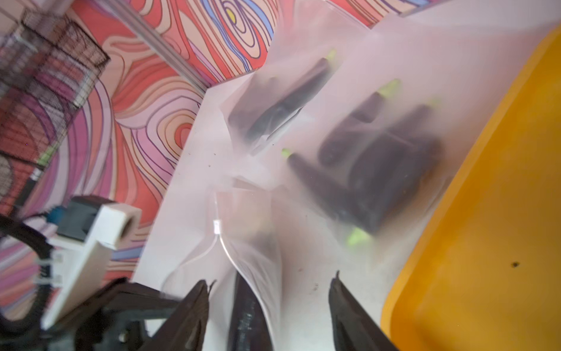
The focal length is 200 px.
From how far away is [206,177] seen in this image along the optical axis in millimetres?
514

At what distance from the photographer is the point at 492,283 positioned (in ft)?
0.664

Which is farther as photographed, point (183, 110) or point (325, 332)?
point (183, 110)

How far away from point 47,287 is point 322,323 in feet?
0.944

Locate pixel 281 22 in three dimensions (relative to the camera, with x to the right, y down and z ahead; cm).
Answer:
(0.0, -33.5, 47.2)

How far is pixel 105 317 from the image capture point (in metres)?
0.152

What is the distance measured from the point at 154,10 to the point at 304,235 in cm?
66.5

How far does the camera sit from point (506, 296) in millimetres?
196

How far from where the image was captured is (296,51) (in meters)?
0.476

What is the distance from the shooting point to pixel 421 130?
0.930ft

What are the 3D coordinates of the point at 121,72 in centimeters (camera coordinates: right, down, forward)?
(-44.8, -27.1, 53.9)

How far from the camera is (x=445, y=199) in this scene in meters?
0.197

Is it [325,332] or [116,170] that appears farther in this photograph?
[116,170]

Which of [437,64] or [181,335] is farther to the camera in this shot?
[437,64]

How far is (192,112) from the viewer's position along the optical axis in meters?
0.709

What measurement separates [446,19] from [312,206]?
35.1cm

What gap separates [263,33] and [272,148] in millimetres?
300
